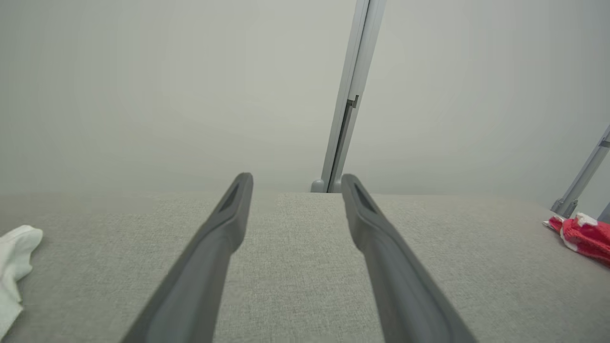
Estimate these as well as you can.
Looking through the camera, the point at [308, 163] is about 683 millimeters away.
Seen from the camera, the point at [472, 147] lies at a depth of 751 millimeters.
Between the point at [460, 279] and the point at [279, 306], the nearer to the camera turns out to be the point at [279, 306].
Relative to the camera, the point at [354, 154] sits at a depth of 696 millimeters.
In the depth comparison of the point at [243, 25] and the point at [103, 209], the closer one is the point at [103, 209].
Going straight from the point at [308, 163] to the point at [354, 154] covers 140 millimeters.
